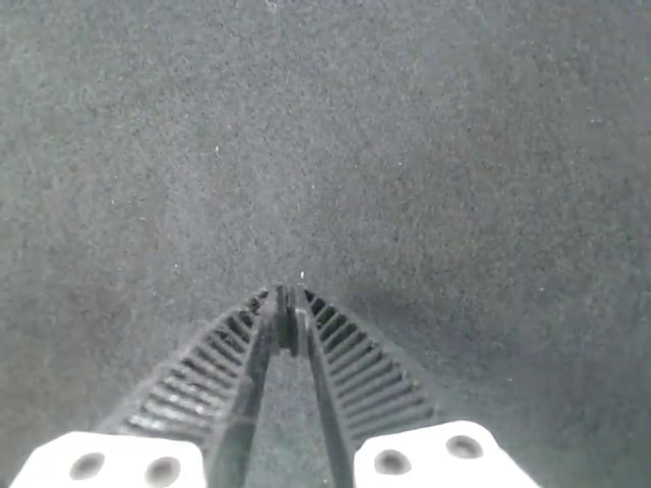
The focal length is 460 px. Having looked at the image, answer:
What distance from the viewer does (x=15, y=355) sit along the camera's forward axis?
156 millimetres

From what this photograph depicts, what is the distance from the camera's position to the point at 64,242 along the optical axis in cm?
15.4

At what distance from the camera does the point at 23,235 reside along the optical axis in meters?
0.156

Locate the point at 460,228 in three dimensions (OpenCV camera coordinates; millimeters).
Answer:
(41, -2, 136)

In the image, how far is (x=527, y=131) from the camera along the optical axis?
0.439 ft

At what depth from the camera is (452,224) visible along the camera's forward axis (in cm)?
13.6

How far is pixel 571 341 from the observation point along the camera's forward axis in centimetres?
13.0

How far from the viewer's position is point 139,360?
0.491 feet

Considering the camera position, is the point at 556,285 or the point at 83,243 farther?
the point at 83,243

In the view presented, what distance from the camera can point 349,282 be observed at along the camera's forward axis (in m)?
0.140

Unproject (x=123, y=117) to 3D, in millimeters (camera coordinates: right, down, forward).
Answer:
(-64, -39, 152)

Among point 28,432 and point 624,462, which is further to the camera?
point 28,432

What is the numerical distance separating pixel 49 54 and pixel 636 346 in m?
0.203

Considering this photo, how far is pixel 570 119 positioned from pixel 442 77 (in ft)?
0.124

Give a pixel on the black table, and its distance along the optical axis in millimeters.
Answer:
(407,153), 139 millimeters

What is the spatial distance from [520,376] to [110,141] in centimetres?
14.6

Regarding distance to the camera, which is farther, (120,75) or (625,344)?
(120,75)

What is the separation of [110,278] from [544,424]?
0.139 meters
